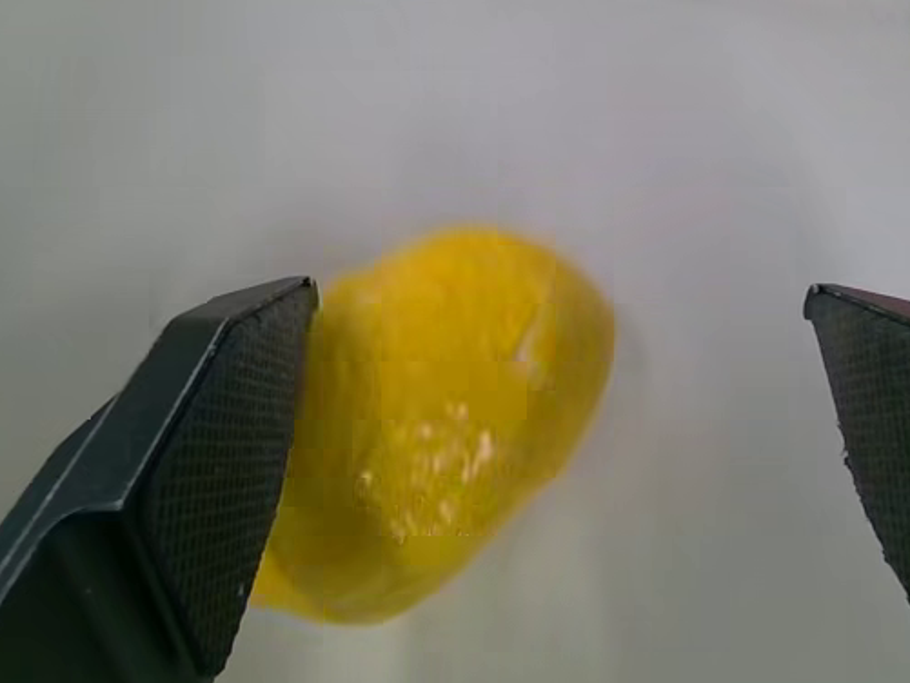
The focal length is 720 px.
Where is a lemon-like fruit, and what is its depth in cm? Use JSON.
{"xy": [444, 420], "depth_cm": 10.0}
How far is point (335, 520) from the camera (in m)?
0.09
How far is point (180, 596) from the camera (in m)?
0.06
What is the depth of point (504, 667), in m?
0.12
